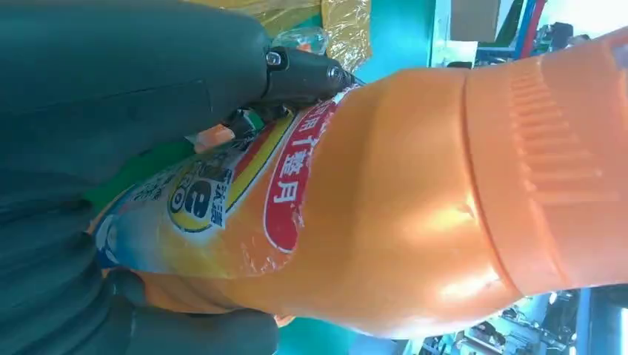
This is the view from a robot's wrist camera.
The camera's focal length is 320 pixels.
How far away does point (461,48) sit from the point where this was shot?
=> 976 mm
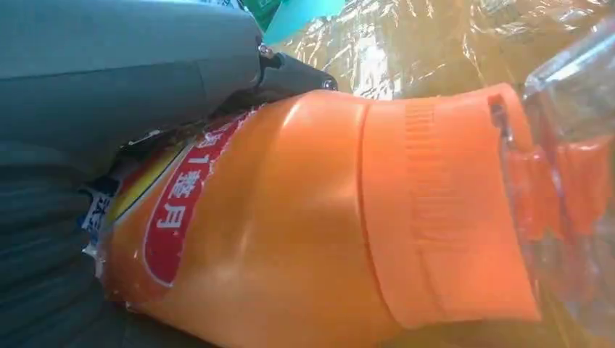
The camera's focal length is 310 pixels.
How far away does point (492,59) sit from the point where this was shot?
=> 155 mm
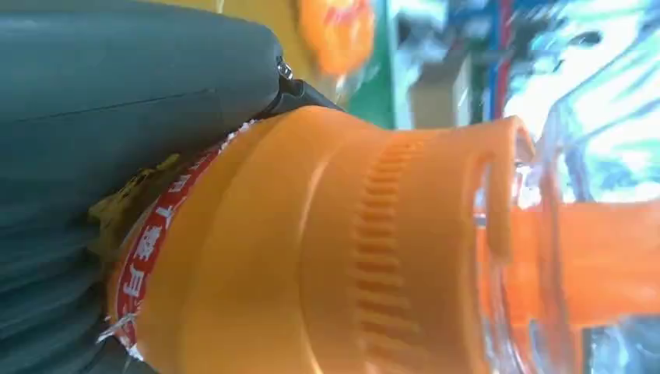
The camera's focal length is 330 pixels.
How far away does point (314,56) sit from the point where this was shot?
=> 464 mm
